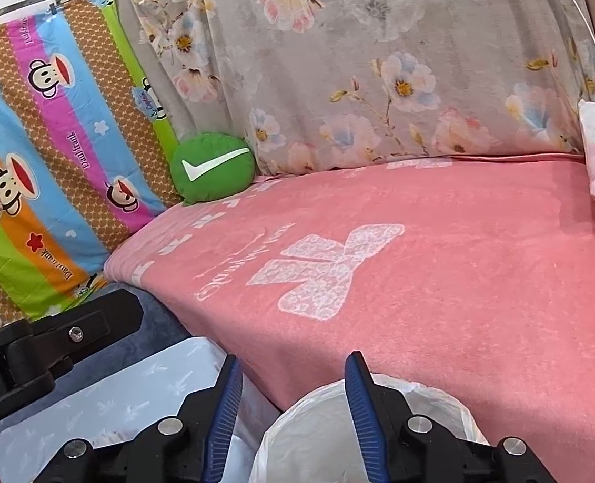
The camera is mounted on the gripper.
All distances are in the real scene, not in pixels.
I'd like to know the distance between the point at (218, 106) and the point at (93, 435). A rough figure will do. Approx. 119 cm
I'd like to know the distance between the point at (470, 74) and the point at (514, 331). A rough figure will do. Approx. 64 cm
I'd like to know the distance between the point at (323, 422) and the point at (244, 129). A rough figure will do. Approx. 115 cm
